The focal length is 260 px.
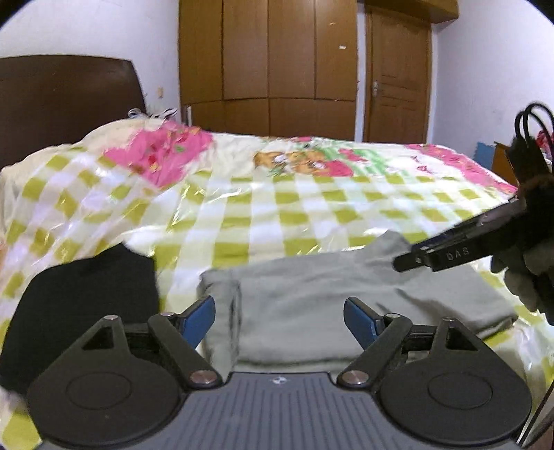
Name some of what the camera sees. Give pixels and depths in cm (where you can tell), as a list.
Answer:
- checked bedspread (277, 201): 58.3 cm
- wooden wardrobe (270, 66): 198.4 cm
- folded black garment (90, 298): 26.0 cm
- grey pants (329, 294): 30.1 cm
- dark headboard (66, 100)

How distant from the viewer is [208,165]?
2.699 ft

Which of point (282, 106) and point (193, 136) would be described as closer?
point (193, 136)

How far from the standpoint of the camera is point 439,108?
2.529m

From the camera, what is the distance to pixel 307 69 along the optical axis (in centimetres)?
200.6

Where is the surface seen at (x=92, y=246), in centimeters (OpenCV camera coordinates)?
(-33.7, 1.1, 37.9)

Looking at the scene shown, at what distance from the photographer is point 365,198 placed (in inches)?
23.90

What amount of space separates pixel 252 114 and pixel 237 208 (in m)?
2.017

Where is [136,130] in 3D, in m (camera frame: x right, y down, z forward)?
(-0.540, -0.416, 0.806)

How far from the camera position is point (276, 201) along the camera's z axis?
583 millimetres

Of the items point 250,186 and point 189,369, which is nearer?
point 189,369

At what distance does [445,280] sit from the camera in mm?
332

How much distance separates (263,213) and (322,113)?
211.4 centimetres

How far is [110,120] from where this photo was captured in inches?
37.07

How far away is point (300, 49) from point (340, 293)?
7.953ft

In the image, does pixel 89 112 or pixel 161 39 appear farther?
pixel 161 39

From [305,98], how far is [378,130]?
1.140 meters

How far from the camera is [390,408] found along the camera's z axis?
0.151ft
